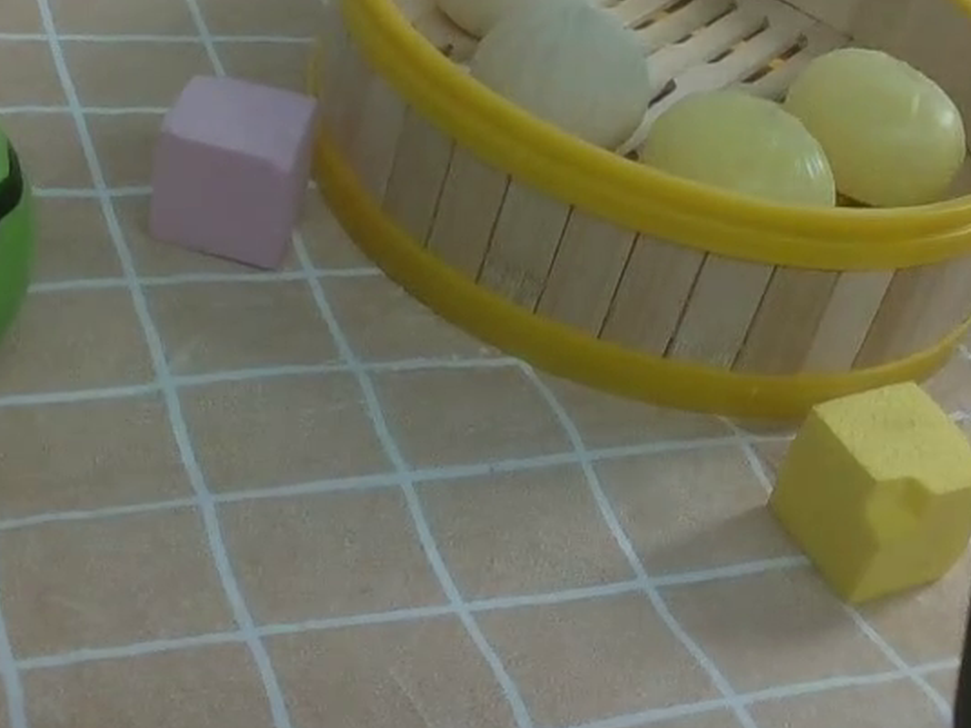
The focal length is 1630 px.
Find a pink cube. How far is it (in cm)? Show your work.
Location: (235, 131)
Endpoints: (209, 253), (251, 82)
Size in the image = sqrt((251 - 209)**2 + (253 - 82)**2) = 176 px
Physical size ~ 4.7 cm
Depth = focal length * physical size / size in the image = 1630 * 4.7 / 176 = 43.5 cm
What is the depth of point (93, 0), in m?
0.526
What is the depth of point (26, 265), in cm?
35.1
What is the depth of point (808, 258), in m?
0.411
